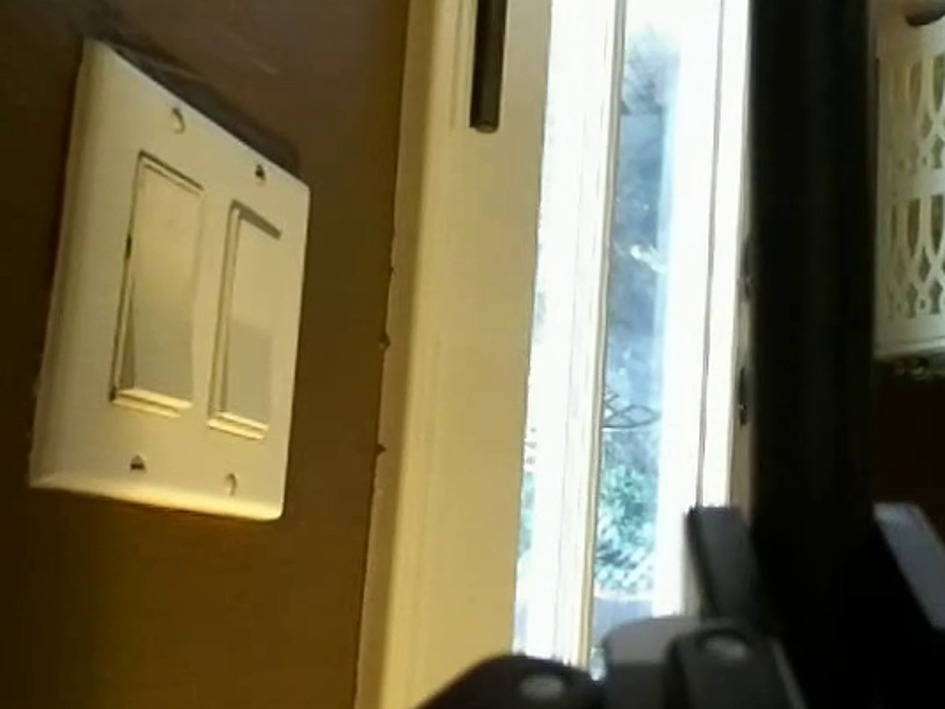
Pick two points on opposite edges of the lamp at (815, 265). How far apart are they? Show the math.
Real size ≈ 1.4 cm
Edge pixels: (749, 265), (871, 265)
Apparent size = 871 - 749 = 122 px
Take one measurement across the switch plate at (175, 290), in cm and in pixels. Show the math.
Real size ≈ 11.3 cm
Edge pixels: (153, 504), (202, 116)
Apparent size = √((202 - 153)² + (504 - 116)²) = 391 px
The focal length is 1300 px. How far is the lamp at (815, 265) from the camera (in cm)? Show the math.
Distance = focal length · real size / apparent size = 1300 · 1.4 / 122 = 14.9 cm
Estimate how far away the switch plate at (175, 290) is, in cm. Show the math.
Distance = focal length · real size / apparent size = 1300 · 11.3 / 391 = 37.6 cm
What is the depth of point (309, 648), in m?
0.47
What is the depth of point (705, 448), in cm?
126.4
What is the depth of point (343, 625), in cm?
48.9
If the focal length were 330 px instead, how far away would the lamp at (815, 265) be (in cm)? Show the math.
Distance = focal length · real size / apparent size = 330 · 1.4 / 122 = 3.8 cm
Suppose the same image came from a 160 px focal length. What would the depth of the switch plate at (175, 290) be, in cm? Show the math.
Distance = focal length · real size / apparent size = 160 · 11.3 / 391 = 4.6 cm
